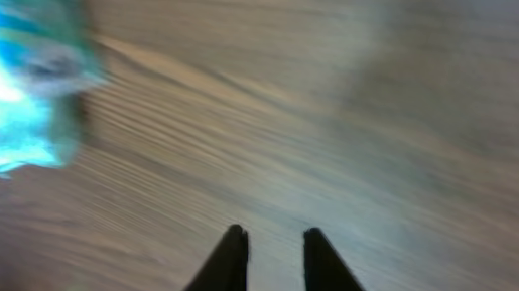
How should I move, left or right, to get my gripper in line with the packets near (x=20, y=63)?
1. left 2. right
1.
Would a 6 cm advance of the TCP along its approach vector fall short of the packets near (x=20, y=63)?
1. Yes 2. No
1.
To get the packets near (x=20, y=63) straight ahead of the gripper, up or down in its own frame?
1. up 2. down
1.
